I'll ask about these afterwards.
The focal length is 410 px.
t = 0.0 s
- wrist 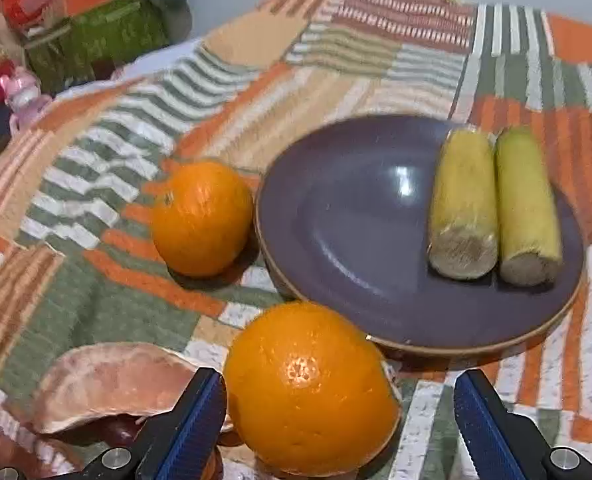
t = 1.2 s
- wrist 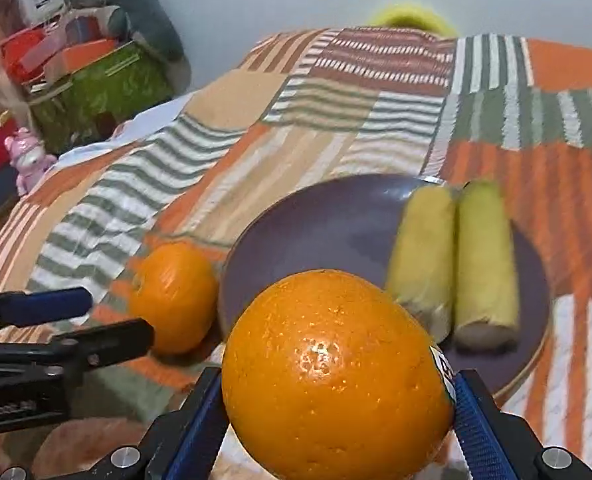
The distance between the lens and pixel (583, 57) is 407 mm.
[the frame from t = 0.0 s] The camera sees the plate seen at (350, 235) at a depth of 232 mm.
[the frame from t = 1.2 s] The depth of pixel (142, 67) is 1489 mm.
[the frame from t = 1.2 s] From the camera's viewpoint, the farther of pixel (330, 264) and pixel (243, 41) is pixel (243, 41).
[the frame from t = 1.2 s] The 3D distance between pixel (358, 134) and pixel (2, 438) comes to 416 mm.
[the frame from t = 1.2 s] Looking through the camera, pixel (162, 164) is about 407 mm away.
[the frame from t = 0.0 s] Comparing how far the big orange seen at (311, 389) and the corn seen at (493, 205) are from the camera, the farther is the corn.
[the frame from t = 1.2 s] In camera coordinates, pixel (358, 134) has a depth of 414 mm.
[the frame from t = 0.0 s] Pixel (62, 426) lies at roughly 145 mm from the camera.
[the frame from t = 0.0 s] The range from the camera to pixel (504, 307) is 184 mm.
